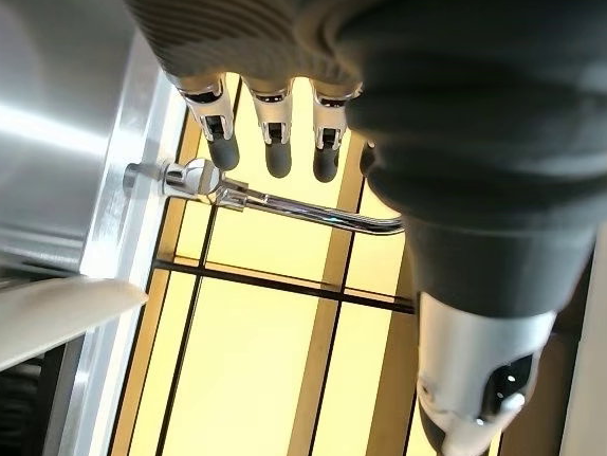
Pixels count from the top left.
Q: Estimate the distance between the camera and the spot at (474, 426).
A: 7.3 centimetres
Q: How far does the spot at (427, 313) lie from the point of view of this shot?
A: 7.2 centimetres
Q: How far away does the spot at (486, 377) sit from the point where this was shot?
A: 6.8 centimetres
